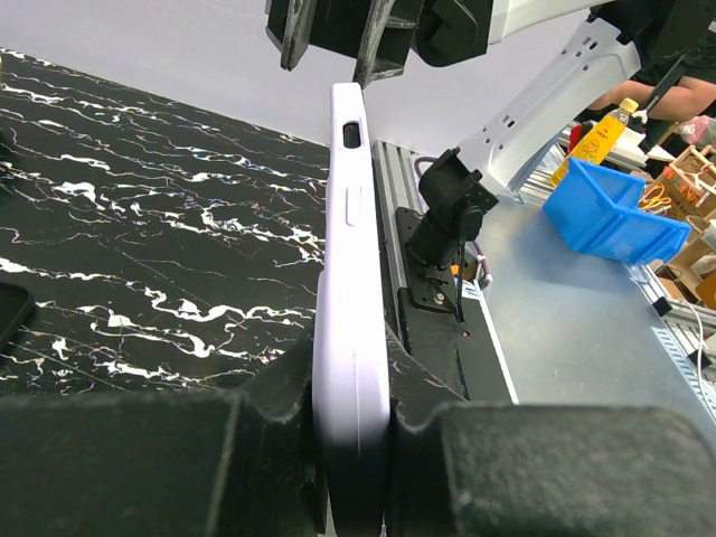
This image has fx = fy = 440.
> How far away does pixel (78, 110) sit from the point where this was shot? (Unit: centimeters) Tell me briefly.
Close to 57.4 centimeters.
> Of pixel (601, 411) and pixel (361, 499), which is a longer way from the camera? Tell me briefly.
Probably pixel (361, 499).
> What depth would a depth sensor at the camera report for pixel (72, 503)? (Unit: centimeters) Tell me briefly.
Depth: 2.9 centimeters.
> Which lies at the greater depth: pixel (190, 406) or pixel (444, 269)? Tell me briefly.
Probably pixel (444, 269).
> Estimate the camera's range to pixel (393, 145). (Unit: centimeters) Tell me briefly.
About 83.9 centimeters.
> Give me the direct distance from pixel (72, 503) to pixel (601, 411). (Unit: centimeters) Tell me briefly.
Just about 3.9 centimeters.
